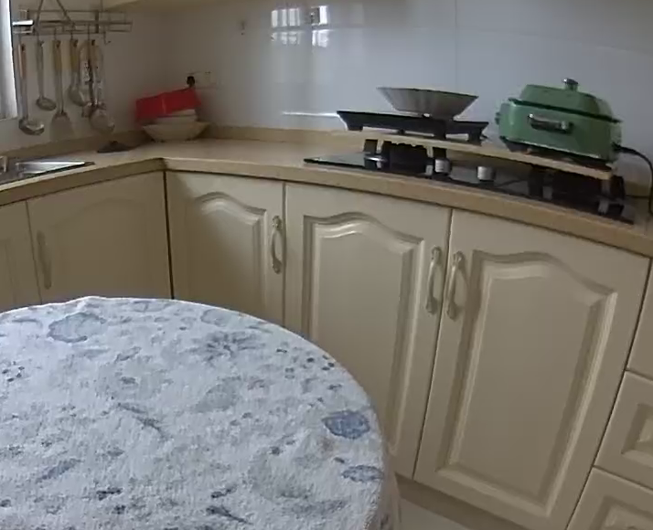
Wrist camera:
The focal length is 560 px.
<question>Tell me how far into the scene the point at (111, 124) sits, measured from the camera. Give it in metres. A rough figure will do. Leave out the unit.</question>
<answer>1.92</answer>
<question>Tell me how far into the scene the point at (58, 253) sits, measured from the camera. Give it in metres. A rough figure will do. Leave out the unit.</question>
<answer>1.23</answer>
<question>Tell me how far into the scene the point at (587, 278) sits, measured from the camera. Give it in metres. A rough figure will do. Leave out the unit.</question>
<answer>0.98</answer>
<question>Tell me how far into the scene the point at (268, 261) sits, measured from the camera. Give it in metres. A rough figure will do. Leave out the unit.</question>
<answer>1.38</answer>
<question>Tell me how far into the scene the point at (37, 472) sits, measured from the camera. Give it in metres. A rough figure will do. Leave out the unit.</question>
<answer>0.35</answer>
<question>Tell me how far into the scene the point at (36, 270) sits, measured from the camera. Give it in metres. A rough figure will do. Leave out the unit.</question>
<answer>1.19</answer>
